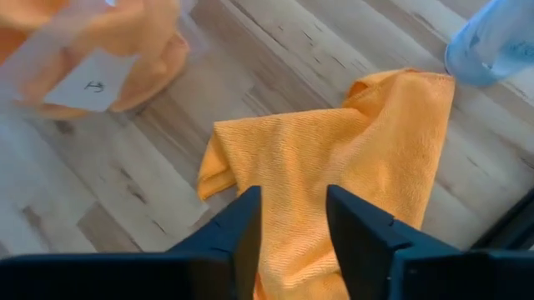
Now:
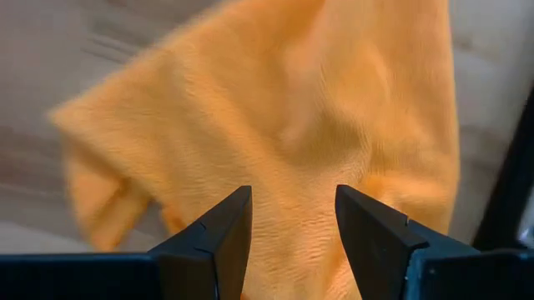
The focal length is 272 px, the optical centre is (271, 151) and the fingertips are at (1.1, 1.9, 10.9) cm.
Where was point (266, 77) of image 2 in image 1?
[320, 152]
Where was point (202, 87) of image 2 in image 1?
[286, 143]
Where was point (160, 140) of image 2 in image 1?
[254, 158]
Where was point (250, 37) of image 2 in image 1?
[321, 130]
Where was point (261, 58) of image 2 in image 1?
[321, 142]
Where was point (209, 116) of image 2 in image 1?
[283, 158]
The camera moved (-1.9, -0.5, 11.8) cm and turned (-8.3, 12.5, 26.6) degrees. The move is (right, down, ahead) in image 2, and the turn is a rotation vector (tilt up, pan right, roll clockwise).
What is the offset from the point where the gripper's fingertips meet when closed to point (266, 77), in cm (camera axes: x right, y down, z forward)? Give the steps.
Match in image 1: (320, 152)
Lens distortion: small
Corrected for the turn = (320, 152) rotated by (8.3, -12.5, -26.6) degrees = (249, 105)
Parallax in y = 105 − 77 = 28 px
Pixels from centre = 105 − 151 = -46 px
Depth = (focal length × move down − pixels from centre × move ahead) ÷ parallax = (272 × (-0.5) − (-46) × 11.8) ÷ 28 = (-136 − (-542.8)) ÷ 28 = 406.8 ÷ 28 = 14.5 cm
Right of the camera = (x − centre x) × depth ÷ focal length = (266 − 271) × 14.5 ÷ 272 = -0.3 cm
Down from the camera = (y − centre y) × depth ÷ focal length = (77 − 151) × 14.5 ÷ 272 = -3.9 cm
Offset = (right, down, depth) − fingertips = (-0.3, -3.9, 14.5) − (1.1, 1.9, 10.9) = (-1.4, -5.8, 3.6) cm
Would the fingertips close on that exact spot? no
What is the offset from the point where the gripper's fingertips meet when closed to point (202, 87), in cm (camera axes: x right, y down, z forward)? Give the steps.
Match in image 1: (286, 143)
Lens distortion: small
Corrected for the turn = (286, 143) rotated by (8.3, -12.5, -26.6) degrees = (213, 112)
Parallax in y = 112 − 87 = 25 px
Pixels from centre = 112 − 151 = -39 px
Depth = (focal length × move down − pixels from centre × move ahead) ÷ parallax = (272 × (-0.5) − (-39) × 11.8) ÷ 25 = (-136 − (-460.2)) ÷ 25 = 324.2 ÷ 25 = 13.0 cm
Right of the camera = (x − centre x) × depth ÷ focal length = (202 − 271) × 13.0 ÷ 272 = -3.3 cm
Down from the camera = (y − centre y) × depth ÷ focal length = (87 − 151) × 13.0 ÷ 272 = -3.1 cm
Offset = (right, down, depth) − fingertips = (-3.3, -3.1, 13.0) − (1.1, 1.9, 10.9) = (-4.4, -5.0, 2.1) cm
Would the fingertips close on that exact spot? no
